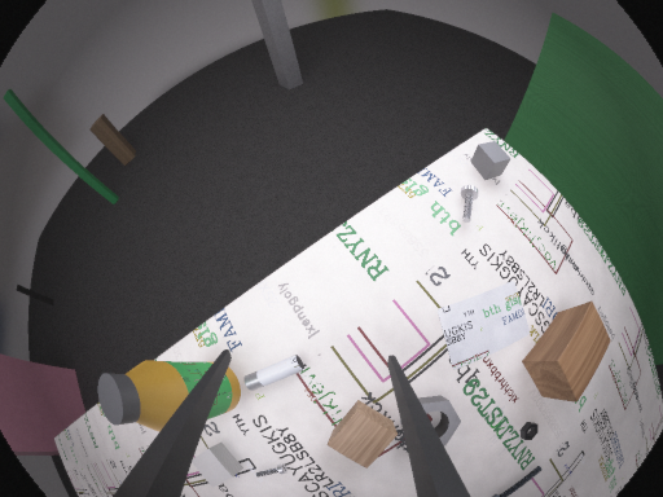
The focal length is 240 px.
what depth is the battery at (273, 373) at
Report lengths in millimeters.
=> Approximately 160 millimeters.
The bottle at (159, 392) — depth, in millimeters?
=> About 91 millimeters from the camera.
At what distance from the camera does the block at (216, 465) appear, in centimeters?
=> Roughly 12.2 centimeters from the viewpoint.
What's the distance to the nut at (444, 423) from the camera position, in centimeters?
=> 12.8 centimeters, roughly.
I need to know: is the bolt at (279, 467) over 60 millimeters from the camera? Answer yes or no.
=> yes
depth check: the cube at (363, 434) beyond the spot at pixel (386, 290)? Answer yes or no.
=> no
